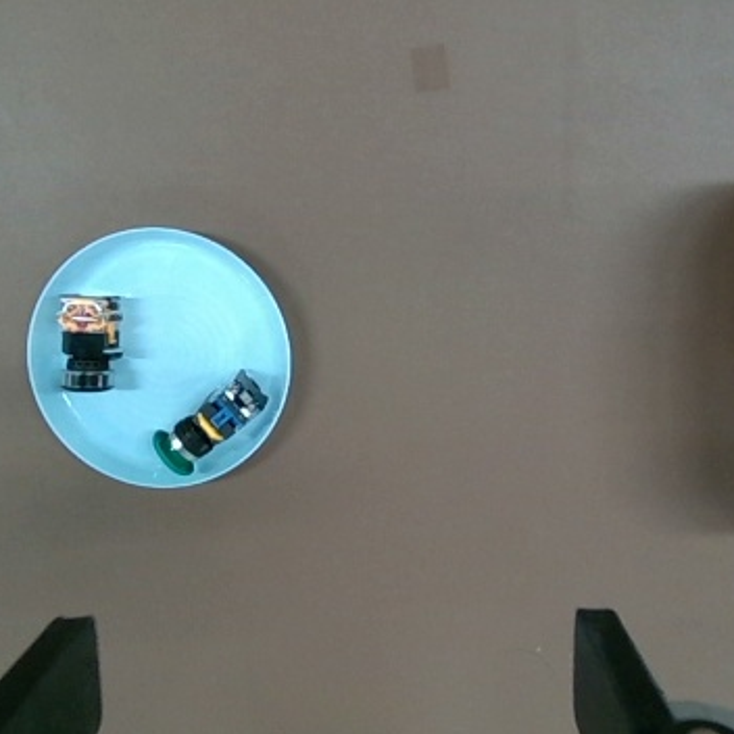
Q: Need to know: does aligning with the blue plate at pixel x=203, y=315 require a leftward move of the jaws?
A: yep
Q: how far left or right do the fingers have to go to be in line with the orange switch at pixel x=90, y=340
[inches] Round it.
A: Roughly 8 in to the left for the orange switch at pixel x=90, y=340.
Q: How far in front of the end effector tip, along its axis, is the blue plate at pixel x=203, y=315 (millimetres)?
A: Around 415 mm forward.
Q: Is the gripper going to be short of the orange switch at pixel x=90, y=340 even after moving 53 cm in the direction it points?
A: nope
